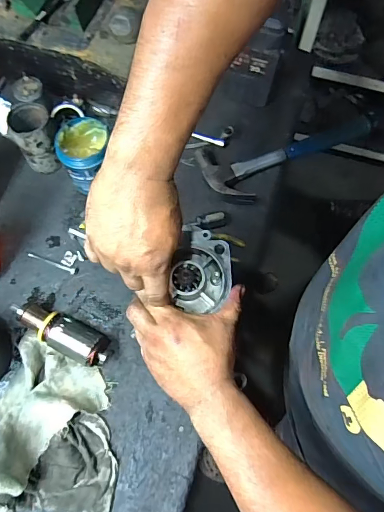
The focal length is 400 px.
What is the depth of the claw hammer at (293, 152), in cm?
72.4
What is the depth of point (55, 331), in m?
0.574
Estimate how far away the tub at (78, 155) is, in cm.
68.1
